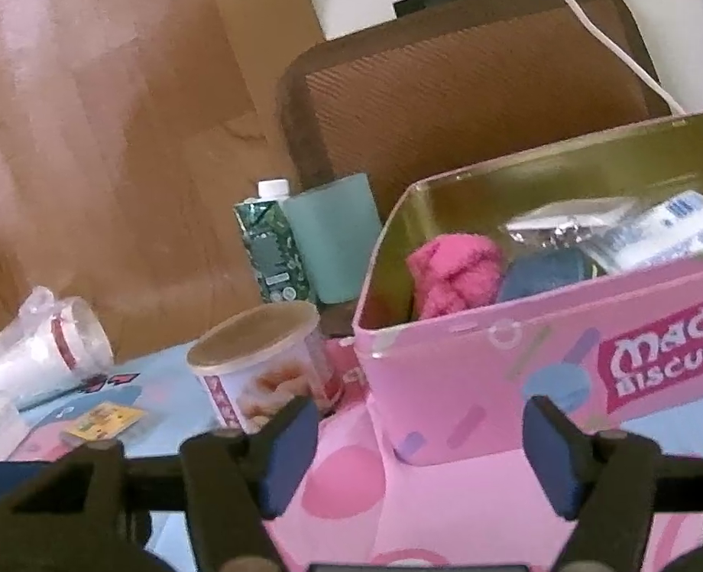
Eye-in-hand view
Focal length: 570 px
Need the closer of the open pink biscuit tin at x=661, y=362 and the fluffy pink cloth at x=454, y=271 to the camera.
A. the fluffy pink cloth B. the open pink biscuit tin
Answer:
B.
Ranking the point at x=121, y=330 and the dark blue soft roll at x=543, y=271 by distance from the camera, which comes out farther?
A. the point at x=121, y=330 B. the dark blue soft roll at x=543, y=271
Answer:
A.
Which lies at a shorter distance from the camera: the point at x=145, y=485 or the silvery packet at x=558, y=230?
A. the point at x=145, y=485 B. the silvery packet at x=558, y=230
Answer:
A.
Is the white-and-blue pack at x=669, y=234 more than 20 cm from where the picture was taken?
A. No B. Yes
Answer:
B.
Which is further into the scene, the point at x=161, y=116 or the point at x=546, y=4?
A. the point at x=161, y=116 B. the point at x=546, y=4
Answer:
A.
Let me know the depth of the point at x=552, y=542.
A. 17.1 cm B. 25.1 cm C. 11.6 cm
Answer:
A.
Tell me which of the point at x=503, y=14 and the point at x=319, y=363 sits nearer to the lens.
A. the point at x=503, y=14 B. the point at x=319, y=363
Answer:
B.
